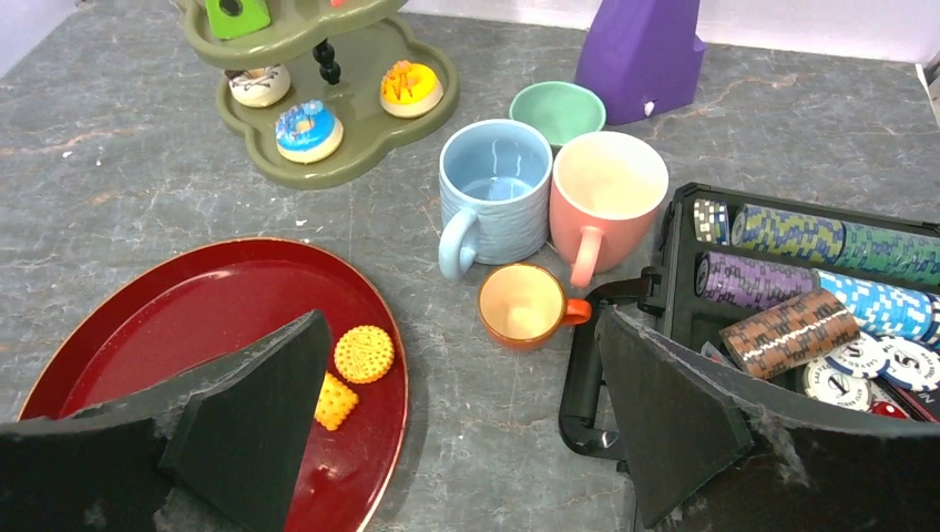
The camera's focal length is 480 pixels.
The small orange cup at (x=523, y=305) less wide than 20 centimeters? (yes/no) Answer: Yes
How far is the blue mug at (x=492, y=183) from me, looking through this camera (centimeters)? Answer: Around 44.7 centimeters.
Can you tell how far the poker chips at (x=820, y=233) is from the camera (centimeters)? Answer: Its depth is about 35.2 centimeters.
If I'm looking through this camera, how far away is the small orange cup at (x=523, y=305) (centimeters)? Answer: Roughly 35.4 centimeters from the viewpoint.
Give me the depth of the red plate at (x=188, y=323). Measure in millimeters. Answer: Somewhere near 421 millimeters.
